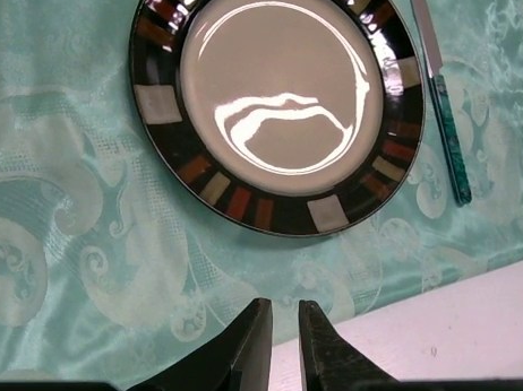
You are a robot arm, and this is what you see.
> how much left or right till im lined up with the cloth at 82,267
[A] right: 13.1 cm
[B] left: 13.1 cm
B
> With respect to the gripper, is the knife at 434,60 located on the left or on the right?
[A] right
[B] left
A
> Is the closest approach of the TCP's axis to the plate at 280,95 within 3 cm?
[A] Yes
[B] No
B
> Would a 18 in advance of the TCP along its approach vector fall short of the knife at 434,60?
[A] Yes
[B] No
B
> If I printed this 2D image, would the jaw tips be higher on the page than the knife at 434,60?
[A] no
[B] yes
A
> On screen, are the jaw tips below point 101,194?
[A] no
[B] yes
B
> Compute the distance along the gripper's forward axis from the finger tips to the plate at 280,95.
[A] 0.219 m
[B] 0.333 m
A
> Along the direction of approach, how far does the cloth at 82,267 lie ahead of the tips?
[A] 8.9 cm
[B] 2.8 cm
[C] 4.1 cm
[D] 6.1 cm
A
